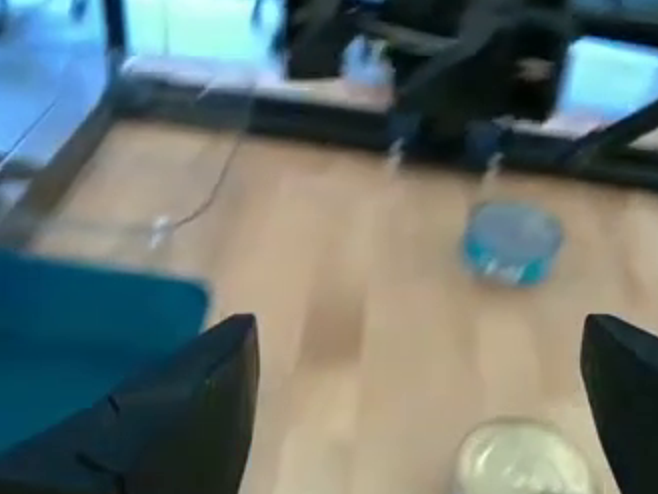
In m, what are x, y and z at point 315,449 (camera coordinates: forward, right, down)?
(0.439, -0.009, 0.136)

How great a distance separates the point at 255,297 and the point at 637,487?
1.539 ft

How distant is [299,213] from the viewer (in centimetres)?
64.1

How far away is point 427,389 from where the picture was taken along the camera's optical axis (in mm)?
486

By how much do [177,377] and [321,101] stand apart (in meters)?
0.735

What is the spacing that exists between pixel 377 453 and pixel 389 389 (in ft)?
0.184

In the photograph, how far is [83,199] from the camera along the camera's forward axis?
24.51 inches

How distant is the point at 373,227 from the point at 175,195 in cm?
19.8

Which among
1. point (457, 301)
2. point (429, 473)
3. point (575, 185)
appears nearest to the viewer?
point (429, 473)

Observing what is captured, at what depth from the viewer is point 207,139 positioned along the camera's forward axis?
730 mm

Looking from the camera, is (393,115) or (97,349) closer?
(97,349)

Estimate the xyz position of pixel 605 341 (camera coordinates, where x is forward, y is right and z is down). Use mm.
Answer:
(96, 41, 14)

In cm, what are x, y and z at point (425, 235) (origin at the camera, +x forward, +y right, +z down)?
(63.1, 9.4, -1.2)

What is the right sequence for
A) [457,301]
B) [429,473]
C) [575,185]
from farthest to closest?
[575,185]
[457,301]
[429,473]

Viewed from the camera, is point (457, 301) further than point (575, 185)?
No

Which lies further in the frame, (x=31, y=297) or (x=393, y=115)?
(x=393, y=115)

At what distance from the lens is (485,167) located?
2.383 feet

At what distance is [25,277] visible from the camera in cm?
46.3

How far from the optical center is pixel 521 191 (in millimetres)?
710

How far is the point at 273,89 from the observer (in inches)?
31.55

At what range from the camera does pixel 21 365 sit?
0.466 metres

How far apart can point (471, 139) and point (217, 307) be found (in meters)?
0.378
